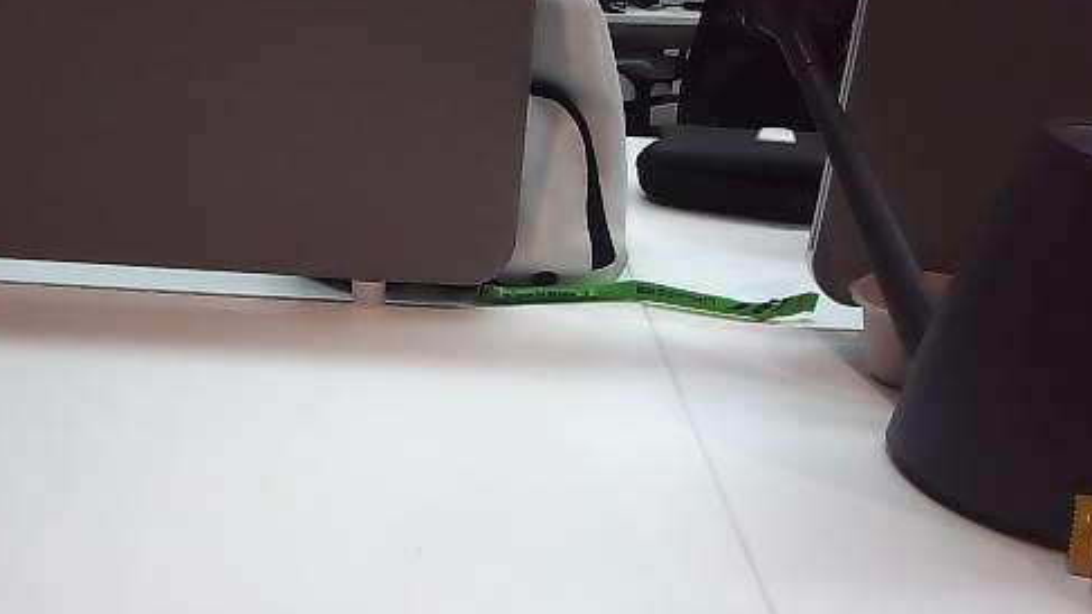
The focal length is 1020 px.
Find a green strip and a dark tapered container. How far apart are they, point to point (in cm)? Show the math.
Green strip: at (619, 290), depth ≈ 75.6 cm
Dark tapered container: at (1003, 431), depth ≈ 46.8 cm
Offset across the image ≈ 15.1 cm
Depth offset = 75.6 − 46.8 = 28.8 cm
Straight-line distance = √(offset across the image² + depth offset²) = √(15.1² + 28.8²) = 32.5 cm
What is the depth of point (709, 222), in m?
0.98
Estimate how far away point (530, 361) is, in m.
0.64
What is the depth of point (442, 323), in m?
0.70
